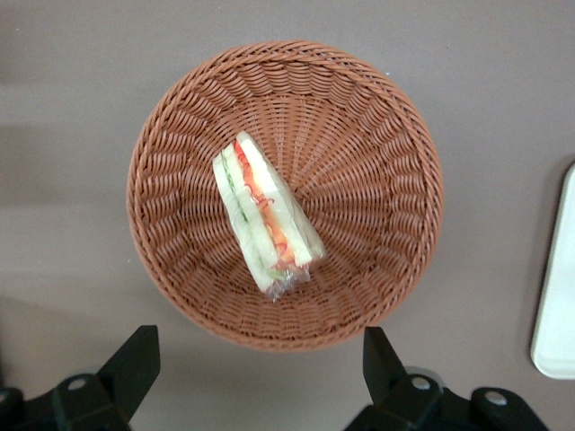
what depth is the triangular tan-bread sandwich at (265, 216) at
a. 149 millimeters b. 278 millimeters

b

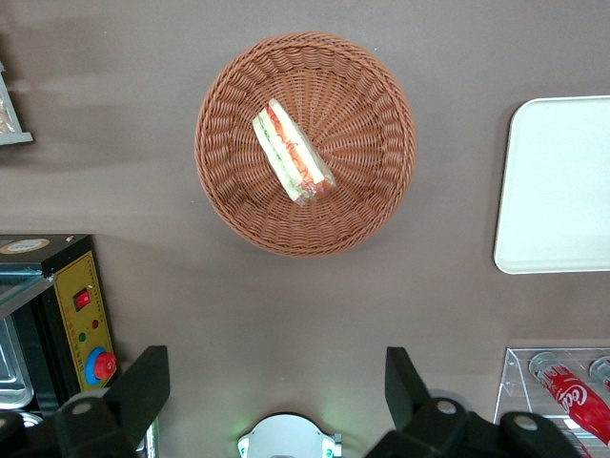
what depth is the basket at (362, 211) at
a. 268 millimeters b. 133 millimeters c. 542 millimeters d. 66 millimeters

c

